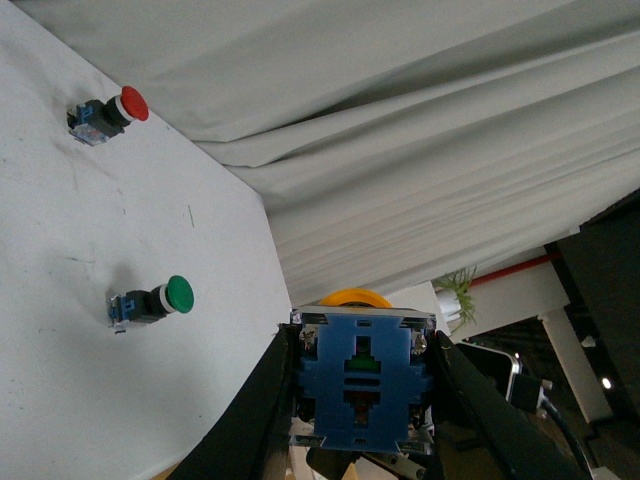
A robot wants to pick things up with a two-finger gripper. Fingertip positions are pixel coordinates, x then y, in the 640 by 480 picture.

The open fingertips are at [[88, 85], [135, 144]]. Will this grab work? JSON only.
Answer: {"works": true}

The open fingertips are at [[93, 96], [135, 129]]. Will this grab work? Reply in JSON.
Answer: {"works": true}

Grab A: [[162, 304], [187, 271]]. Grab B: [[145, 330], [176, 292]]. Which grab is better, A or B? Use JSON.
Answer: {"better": "B", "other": "finger_hits_object"}

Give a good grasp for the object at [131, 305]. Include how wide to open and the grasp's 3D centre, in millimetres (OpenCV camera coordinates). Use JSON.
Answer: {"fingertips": [[146, 274], [167, 331]], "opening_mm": 59, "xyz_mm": [-160, 56, 389]}

